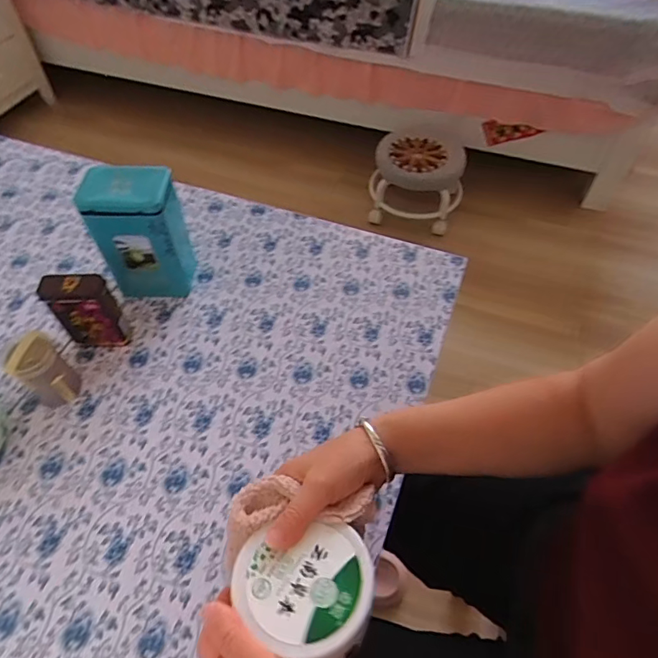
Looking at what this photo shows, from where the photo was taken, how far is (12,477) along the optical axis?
0.456m

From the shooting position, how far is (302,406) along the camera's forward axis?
504 millimetres

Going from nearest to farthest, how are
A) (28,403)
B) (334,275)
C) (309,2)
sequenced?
(28,403) < (334,275) < (309,2)

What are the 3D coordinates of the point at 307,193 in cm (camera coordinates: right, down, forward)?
(-7.5, -46.6, 166.6)

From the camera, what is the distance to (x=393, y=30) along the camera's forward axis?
55.77 inches

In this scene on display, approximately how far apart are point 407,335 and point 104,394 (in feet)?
1.103

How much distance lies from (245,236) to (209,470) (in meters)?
0.324

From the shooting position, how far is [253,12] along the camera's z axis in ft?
4.932

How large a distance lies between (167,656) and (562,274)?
4.825 feet

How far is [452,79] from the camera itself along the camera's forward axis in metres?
1.453

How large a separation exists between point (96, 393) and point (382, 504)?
12.43 inches

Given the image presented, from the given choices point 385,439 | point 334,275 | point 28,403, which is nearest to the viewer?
point 385,439

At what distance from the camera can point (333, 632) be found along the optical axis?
11.61 inches

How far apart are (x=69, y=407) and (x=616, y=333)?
1336 mm

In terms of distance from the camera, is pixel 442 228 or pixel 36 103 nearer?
pixel 442 228

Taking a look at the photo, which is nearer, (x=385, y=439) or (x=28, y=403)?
(x=385, y=439)

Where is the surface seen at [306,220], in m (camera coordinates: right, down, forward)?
(-0.031, -0.151, 0.671)

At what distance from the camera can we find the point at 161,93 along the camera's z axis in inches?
73.31

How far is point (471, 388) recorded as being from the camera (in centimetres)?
118.7

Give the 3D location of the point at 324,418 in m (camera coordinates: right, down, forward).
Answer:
(-0.004, 0.092, 0.497)

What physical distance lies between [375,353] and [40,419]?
357 millimetres

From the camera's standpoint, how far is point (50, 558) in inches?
16.32

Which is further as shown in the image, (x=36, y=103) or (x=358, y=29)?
(x=36, y=103)
